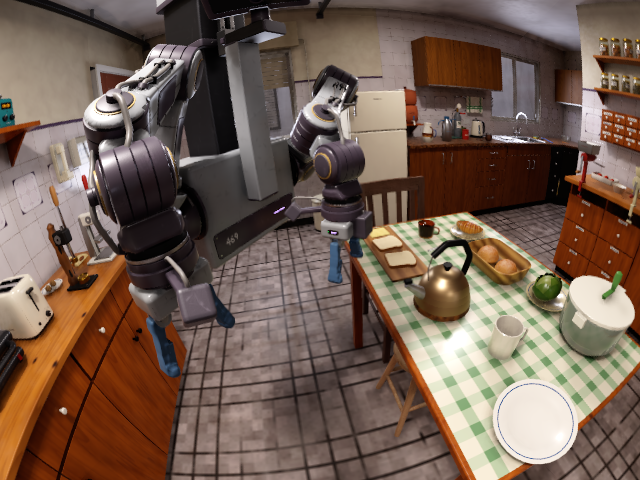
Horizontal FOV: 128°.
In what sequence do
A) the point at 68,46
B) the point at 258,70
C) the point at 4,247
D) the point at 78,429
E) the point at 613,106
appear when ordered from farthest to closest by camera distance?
the point at 613,106, the point at 68,46, the point at 4,247, the point at 78,429, the point at 258,70

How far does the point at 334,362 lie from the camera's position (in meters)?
1.585

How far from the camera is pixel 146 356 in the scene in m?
1.120

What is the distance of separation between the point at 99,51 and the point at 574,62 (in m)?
6.042

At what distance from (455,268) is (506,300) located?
0.242 meters

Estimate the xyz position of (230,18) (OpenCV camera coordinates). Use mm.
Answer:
(-179, -443, 436)

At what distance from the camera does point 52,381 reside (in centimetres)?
49.2

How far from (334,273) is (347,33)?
304.4 centimetres

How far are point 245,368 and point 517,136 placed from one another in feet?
13.949

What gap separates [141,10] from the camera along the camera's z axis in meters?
1.443

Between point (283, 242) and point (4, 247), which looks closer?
point (4, 247)

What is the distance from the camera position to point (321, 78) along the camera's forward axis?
520 mm

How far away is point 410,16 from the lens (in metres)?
2.465

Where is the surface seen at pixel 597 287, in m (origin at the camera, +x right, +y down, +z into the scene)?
(0.820, 0.140, 0.559)

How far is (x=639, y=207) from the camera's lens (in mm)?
1023

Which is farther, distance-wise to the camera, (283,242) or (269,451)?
(283,242)

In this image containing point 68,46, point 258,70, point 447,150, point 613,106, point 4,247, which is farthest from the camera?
point 447,150

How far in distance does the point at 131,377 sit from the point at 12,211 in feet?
3.143

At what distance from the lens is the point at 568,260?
1.770 metres

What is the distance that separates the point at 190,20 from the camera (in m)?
0.397

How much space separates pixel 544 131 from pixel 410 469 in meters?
4.824

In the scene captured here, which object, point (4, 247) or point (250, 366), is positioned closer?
point (4, 247)

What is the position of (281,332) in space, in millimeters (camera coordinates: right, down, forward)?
(-259, 622, 1853)
